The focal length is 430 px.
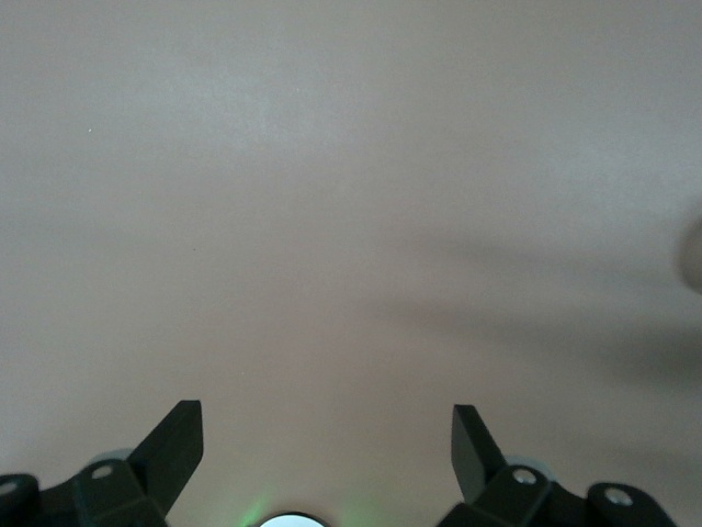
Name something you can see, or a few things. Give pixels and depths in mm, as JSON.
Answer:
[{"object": "table", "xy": [326, 412], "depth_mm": 639}]

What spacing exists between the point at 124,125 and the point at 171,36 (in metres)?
0.131

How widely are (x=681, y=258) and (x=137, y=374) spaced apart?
79.2 cm

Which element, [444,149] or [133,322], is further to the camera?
[133,322]

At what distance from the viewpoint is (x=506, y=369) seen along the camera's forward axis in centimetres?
61.0

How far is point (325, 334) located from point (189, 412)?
1.552ft

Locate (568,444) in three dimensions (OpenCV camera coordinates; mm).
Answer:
(319, 262, 628)

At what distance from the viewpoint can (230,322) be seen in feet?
2.020

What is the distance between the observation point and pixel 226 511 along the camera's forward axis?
686 mm

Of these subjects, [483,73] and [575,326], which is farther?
[575,326]

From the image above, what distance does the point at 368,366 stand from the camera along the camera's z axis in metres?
0.619

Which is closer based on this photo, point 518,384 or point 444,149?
point 444,149

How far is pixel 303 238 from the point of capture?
23.00 inches

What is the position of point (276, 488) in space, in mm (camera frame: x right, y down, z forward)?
(-123, 349, 672)

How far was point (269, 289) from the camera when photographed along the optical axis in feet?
1.976

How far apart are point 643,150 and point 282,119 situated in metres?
0.466

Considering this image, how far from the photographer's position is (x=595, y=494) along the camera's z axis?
99mm

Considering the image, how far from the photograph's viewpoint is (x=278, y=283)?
0.600 m
